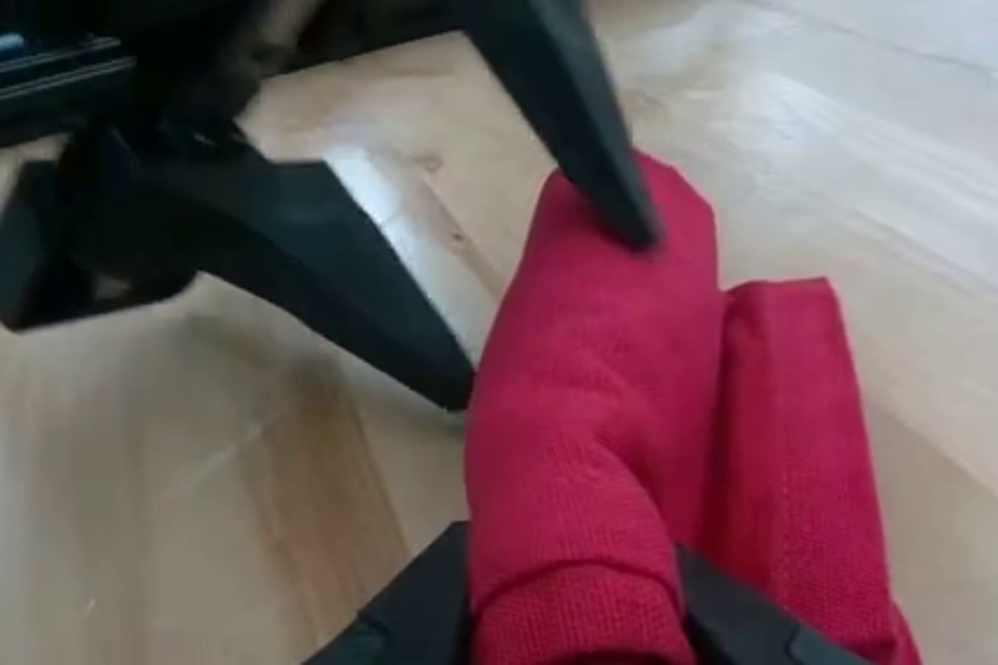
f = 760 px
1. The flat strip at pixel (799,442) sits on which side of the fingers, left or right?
right
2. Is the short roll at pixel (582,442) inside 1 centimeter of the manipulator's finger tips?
No
